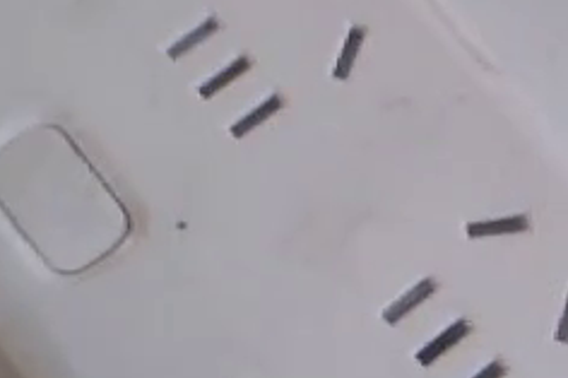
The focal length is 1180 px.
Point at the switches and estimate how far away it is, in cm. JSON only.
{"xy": [61, 201], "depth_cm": 14.1}
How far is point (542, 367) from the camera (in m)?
0.138
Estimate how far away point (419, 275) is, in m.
0.140
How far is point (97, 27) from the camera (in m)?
0.145
